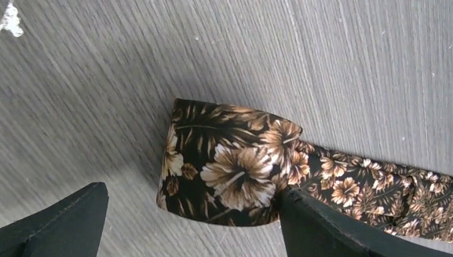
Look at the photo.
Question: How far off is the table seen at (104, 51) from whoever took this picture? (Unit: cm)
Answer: 14.3

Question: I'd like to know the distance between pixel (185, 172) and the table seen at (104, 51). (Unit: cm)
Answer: 6.2

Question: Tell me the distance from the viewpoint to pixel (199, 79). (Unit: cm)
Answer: 17.2

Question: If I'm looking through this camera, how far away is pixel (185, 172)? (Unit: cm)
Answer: 14.0

